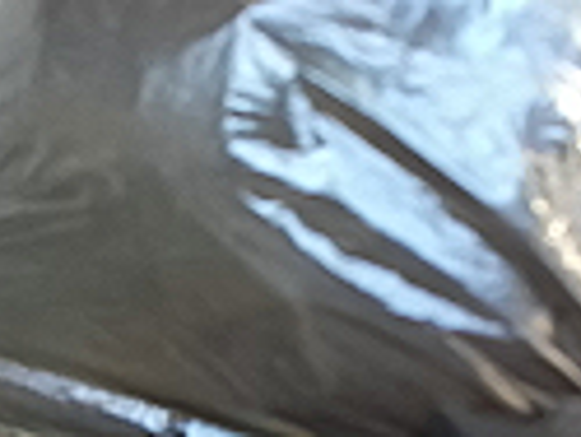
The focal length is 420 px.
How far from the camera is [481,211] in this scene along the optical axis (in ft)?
0.337

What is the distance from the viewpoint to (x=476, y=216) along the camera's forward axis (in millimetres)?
103

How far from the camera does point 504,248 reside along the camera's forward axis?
0.334 ft

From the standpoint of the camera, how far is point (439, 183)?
0.341 feet

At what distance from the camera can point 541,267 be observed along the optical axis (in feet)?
0.332

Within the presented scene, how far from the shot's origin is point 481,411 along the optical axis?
103mm

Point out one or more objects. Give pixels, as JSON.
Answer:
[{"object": "black trash bag", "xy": [155, 220]}]

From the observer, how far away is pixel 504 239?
10.2 centimetres

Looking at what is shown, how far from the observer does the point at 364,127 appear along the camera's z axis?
4.33 inches
